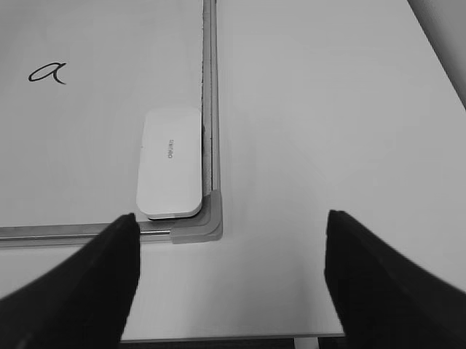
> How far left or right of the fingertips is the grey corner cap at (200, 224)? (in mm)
left: 27
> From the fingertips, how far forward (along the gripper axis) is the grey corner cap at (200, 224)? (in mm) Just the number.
191
